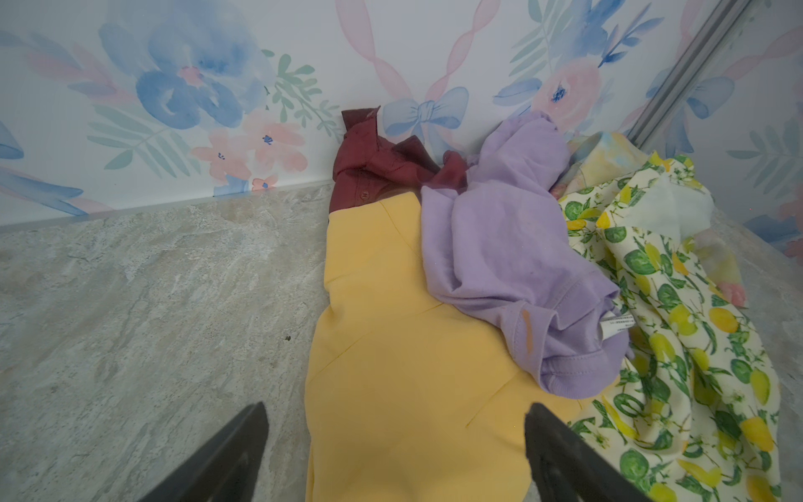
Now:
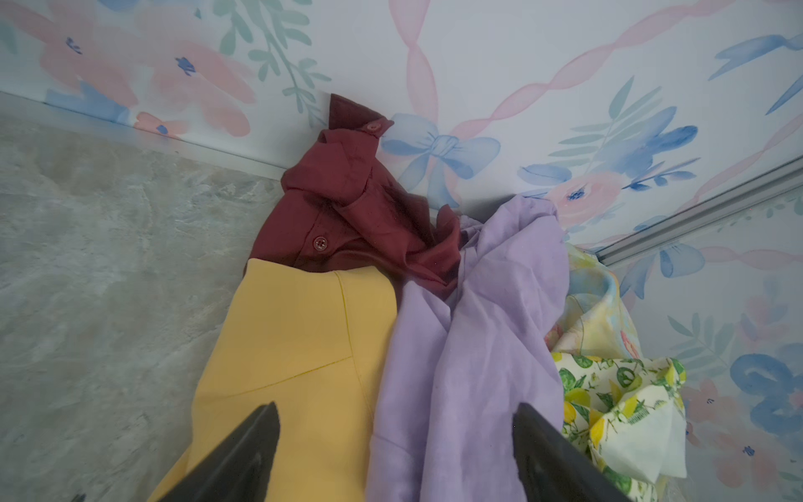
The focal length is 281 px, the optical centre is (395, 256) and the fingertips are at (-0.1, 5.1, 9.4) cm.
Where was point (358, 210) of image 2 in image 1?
[377, 161]
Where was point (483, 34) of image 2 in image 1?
[411, 26]
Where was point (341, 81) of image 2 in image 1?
[345, 103]
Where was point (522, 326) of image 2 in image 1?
[513, 180]
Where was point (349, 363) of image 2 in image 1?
[401, 241]
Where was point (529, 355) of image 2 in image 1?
[518, 188]
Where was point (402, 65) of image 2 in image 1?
[374, 74]
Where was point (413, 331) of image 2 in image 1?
[432, 208]
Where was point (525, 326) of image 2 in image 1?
[515, 178]
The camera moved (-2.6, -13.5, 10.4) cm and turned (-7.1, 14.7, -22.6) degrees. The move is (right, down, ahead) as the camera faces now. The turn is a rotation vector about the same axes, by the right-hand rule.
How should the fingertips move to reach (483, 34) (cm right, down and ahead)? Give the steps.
Same point in image 1: (411, 26)
Lens distortion: small, but non-square pixels can throw off triangulation
Depth ≈ 22.5 cm
Right of the camera ≈ 7.0 cm
Down from the camera ≈ -16.7 cm
From the fingertips = (right, down, depth) - fingertips = (7.0, -16.7, 22.5) - (-0.1, 5.1, 9.4) = (7.1, -21.8, 13.1) cm
Between the fingers? no
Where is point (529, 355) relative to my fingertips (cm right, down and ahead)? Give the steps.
Same point in image 1: (518, 188)
Lens distortion: small, but non-square pixels can throw off triangulation
Depth ≈ 21.7 cm
Right of the camera ≈ 10.4 cm
Down from the camera ≈ 7.2 cm
From the fingertips = (right, down, depth) - fingertips = (10.4, 7.2, 21.7) - (-0.1, 5.1, 9.4) = (10.5, 2.1, 12.3) cm
Between the fingers? no
